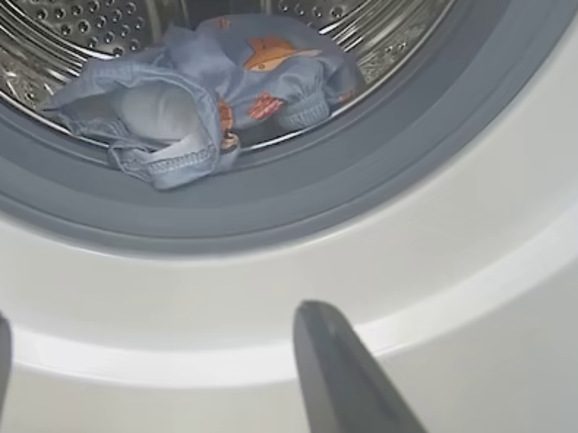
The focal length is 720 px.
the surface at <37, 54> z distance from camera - 62.7 centimetres
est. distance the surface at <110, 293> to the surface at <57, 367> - 5.0 centimetres
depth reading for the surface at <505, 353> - 38.0 centimetres
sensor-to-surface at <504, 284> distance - 36.3 centimetres
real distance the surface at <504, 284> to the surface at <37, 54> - 46.1 centimetres
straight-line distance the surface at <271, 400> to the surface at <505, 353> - 11.9 centimetres
